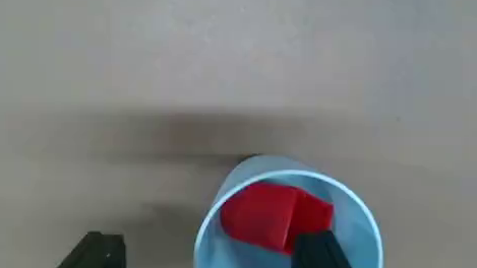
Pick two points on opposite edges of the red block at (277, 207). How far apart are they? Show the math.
Real size: about 3.1 cm
Edges: (265, 247), (285, 185)
Size in pixels = sqrt((285 - 265)^2 + (247 - 185)^2) = 65 px
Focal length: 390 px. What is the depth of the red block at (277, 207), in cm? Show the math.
Depth = focal length * real size / size in pixels = 390 * 3.1 / 65 = 18.6 cm
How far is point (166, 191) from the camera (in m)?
0.23
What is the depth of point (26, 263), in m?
0.23
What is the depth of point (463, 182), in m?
0.24
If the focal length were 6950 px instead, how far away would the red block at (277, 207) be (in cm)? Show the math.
Depth = focal length * real size / size in pixels = 6950 * 3.1 / 65 = 331.5 cm
